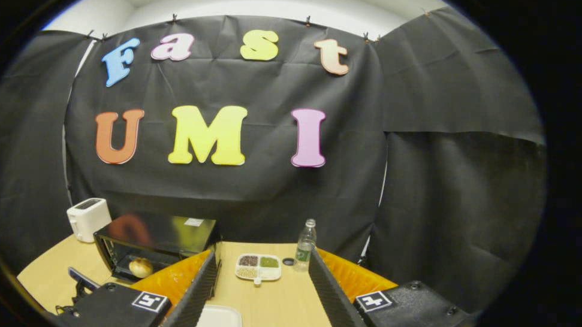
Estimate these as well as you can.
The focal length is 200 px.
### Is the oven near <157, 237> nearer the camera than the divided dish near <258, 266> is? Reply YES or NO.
YES.

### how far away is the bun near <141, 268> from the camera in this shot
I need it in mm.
Approximately 348 millimetres.

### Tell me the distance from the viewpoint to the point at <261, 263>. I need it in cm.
Approximately 58.6 centimetres.

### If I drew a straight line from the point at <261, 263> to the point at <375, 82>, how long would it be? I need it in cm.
Approximately 119.8 centimetres.

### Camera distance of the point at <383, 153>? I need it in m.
Approximately 0.957 metres.

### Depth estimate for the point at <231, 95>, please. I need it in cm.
Approximately 82.2 centimetres.

